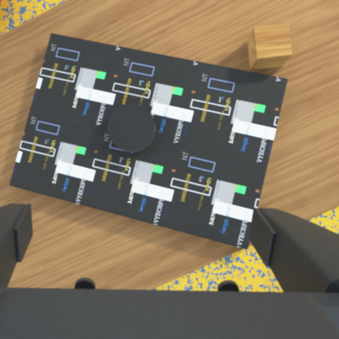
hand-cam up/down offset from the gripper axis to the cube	Up 5.7 cm
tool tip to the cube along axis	18.9 cm
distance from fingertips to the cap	17.8 cm
